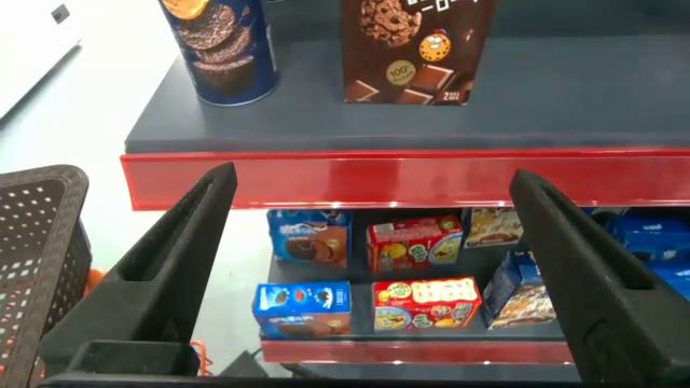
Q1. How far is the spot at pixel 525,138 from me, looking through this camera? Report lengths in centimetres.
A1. roughly 22.3 centimetres

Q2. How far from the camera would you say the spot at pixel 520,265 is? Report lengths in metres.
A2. roughly 0.421 metres

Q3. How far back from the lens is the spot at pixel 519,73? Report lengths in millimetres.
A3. roughly 268 millimetres

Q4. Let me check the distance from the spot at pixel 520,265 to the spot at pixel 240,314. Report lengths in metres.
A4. roughly 0.884 metres

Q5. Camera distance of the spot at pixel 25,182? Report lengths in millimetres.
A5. roughly 276 millimetres

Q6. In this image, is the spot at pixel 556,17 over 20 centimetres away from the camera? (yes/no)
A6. yes

